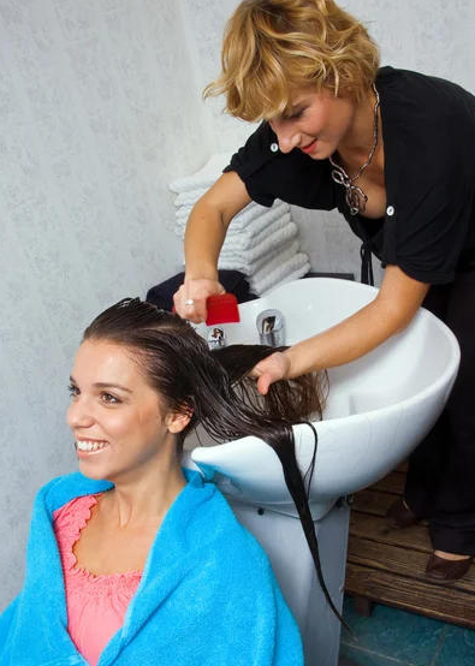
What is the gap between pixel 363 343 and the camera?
1.36 meters

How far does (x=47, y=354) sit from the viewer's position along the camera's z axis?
6.15ft

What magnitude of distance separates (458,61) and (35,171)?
120 cm

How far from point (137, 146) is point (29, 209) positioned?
49 centimetres

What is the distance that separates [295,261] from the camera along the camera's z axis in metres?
2.47

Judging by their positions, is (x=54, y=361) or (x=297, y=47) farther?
(x=54, y=361)

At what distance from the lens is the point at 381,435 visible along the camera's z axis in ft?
3.81

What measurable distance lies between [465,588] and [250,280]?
1.08m

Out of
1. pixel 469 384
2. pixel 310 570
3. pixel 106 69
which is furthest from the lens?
pixel 106 69

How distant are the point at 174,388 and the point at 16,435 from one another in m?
0.72

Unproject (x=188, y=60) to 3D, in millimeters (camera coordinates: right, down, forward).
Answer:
(-159, -880, 2378)

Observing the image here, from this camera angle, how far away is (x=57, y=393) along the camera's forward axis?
1.91 metres

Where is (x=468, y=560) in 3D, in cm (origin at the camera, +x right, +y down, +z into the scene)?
(58, 57, 188)

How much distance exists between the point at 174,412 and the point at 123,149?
1.09 meters

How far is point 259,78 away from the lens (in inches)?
49.0

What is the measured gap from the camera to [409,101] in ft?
4.42

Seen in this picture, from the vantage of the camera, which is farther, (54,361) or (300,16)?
(54,361)

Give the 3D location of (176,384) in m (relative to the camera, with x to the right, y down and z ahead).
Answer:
(-0.10, 0.09, 1.27)

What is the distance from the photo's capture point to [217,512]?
124cm

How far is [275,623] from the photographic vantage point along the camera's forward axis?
45.0 inches

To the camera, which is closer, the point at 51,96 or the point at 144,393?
the point at 144,393

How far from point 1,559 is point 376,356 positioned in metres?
1.05

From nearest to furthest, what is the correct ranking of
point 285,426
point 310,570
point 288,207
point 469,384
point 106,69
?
point 285,426 → point 310,570 → point 469,384 → point 106,69 → point 288,207
